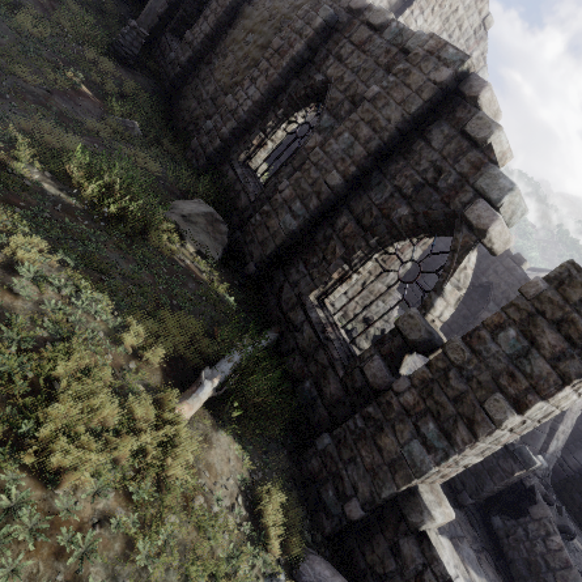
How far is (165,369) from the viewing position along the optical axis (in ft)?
19.2

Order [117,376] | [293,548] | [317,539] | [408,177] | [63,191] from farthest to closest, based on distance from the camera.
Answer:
[408,177] → [63,191] → [317,539] → [293,548] → [117,376]

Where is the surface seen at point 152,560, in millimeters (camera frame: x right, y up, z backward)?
(-1360, -2661, -4045)

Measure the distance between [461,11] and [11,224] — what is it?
1930 centimetres

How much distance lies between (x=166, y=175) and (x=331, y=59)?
16.3 ft

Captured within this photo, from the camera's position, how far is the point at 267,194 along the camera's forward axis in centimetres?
1044

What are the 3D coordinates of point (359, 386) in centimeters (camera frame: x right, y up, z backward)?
(119, -167, -714)

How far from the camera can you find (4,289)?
190 inches

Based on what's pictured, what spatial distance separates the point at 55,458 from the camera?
3.75 metres

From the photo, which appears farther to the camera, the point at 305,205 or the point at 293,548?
the point at 305,205

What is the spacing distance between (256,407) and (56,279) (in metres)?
3.23

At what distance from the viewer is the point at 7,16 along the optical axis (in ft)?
36.1

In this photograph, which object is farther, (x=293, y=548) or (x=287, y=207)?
(x=287, y=207)

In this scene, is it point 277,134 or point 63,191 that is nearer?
point 63,191

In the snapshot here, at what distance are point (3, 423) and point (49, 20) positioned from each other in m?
13.7

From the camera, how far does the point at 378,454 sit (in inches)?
244

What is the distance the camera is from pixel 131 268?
681 centimetres

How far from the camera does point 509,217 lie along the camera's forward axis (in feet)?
22.7

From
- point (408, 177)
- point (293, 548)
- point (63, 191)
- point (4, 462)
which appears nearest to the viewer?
point (4, 462)

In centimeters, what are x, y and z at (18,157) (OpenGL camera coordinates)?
(-423, 206, -681)

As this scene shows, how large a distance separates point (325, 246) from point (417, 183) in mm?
2161

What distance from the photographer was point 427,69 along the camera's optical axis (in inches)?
316

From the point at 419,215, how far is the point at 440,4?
45.8ft
